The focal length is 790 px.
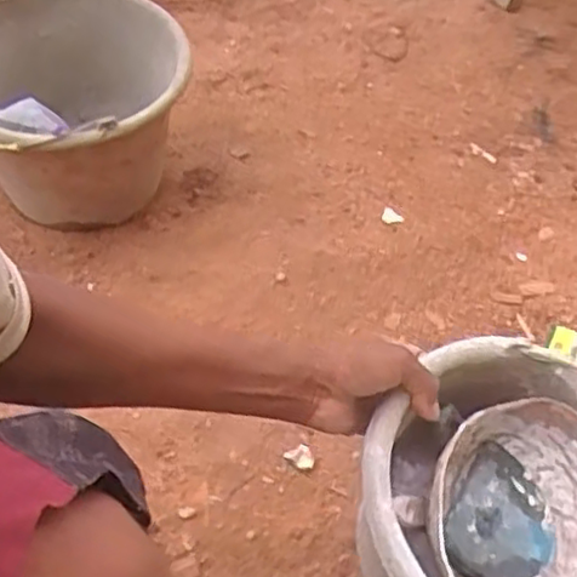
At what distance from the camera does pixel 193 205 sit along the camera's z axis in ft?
3.395

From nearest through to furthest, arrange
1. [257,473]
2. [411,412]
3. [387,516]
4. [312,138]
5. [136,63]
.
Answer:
[387,516], [411,412], [257,473], [136,63], [312,138]

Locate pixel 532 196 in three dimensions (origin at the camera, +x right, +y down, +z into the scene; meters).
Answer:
(0.340, -0.127, 1.112)

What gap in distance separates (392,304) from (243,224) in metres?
0.214

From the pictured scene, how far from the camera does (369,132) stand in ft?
3.894

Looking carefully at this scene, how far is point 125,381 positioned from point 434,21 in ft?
3.638

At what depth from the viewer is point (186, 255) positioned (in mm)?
961

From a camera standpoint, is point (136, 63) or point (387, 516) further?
point (136, 63)

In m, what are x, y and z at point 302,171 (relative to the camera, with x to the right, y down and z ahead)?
(0.019, -0.161, 1.096)

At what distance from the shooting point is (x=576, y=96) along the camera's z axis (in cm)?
132.4

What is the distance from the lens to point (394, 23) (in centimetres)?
142.3

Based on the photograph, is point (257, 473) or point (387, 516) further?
point (257, 473)

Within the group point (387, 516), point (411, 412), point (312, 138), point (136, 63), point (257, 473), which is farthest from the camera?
point (312, 138)

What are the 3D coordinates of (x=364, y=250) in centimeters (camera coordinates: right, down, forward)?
(9.5, -4.8, 100.0)

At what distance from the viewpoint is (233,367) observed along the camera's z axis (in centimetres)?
54.0

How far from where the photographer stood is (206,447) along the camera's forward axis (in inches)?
30.97

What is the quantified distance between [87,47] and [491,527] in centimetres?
74.5

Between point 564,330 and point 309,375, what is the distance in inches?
19.76

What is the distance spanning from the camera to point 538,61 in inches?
54.77

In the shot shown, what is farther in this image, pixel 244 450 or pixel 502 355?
pixel 244 450

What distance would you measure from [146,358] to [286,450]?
0.321 meters

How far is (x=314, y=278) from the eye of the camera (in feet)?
3.147

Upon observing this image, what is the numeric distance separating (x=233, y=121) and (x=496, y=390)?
2.074 ft
